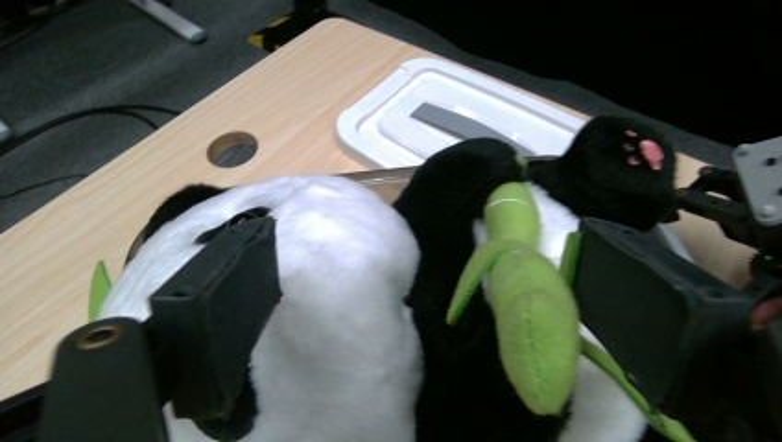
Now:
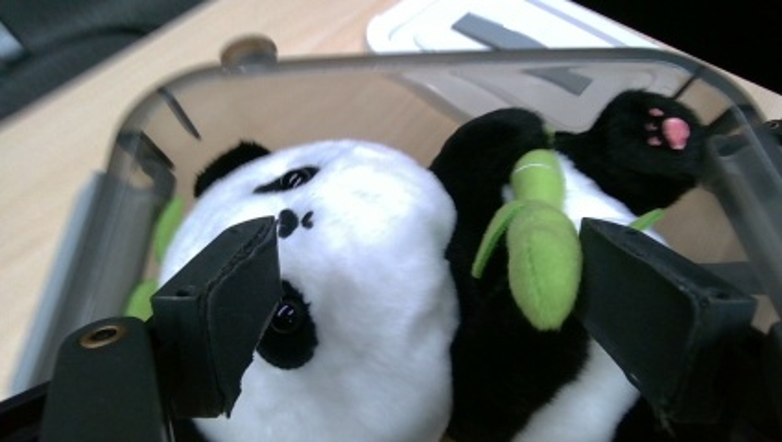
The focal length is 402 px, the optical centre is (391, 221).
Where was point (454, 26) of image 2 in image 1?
[412, 115]
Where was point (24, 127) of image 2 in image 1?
[28, 230]
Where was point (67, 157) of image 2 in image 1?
[67, 255]
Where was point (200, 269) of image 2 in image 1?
on the gripper
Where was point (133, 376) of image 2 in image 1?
on the gripper
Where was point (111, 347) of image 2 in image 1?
on the gripper
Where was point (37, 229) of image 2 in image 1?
[39, 326]
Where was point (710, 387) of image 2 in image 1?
on the gripper
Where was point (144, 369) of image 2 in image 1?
on the gripper
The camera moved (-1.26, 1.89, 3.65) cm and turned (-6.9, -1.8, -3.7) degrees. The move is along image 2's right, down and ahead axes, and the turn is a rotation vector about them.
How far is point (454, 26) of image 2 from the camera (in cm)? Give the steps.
Match in image 1: (412, 115)
Lens distortion: small
Corrected for the turn = (412, 115) rotated by (6.9, 1.8, 3.7) degrees = (435, 63)
Parallax in y = 63 - 26 = 37 px
Pixels from centre = 63 - 221 = -158 px
Depth = (focal length · move down - pixels from centre · move ahead) / parallax = (402 · 1.89 - (-158) · 3.65) / 37 = (759.78 - (-576.7)) / 37 = 1336.48 / 37 = 36.1 cm
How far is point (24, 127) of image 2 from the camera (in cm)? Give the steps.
Match in image 1: (28, 230)
Lens distortion: small
Corrected for the turn = (28, 230) rotated by (6.9, 1.8, 3.7) degrees = (49, 159)
Parallax in y = 159 - 127 = 32 px
Pixels from centre = 159 - 221 = -62 px
Depth = (focal length · move down - pixels from centre · move ahead) / parallax = (402 · 1.89 - (-62) · 3.65) / 32 = (759.78 - (-226.3)) / 32 = 986.08 / 32 = 30.8 cm
